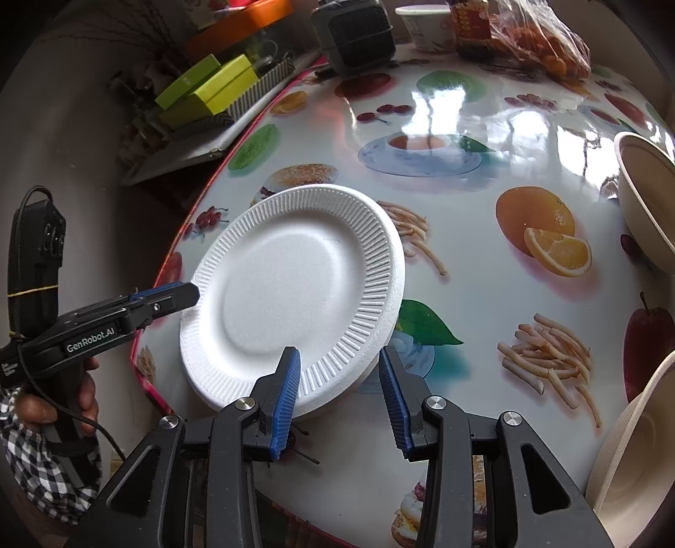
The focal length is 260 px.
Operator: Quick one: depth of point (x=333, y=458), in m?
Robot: 0.131 m
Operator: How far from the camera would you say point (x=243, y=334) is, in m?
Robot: 0.164 m
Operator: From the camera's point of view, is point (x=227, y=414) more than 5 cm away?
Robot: yes
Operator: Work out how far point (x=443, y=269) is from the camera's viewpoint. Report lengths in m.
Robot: 0.152 m
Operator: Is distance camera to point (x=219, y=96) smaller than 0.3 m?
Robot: no
